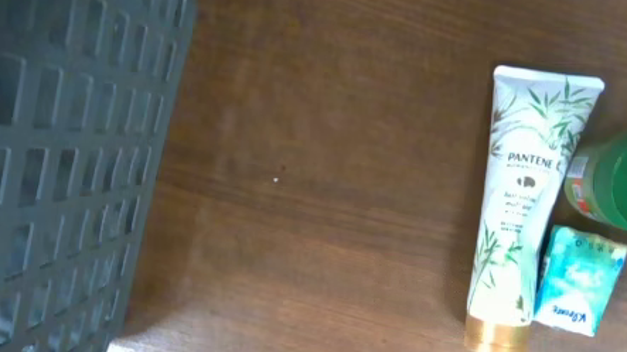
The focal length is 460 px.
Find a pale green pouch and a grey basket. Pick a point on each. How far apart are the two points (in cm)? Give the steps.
Pale green pouch: at (586, 257), depth: about 33.6 cm
Grey basket: at (54, 54), depth: about 19.5 cm
Gap in the image plane: about 30.7 cm
Depth gap = 33.6 - 19.5 = 14.1 cm
Distance = sqrt(gap in the image plane^2 + depth gap^2) = sqrt(30.7^2 + 14.1^2) = 33.8 cm
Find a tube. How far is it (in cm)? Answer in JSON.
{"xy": [545, 101], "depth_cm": 32.6}
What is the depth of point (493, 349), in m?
0.34
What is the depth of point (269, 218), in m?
0.37
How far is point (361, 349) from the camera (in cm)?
38.7
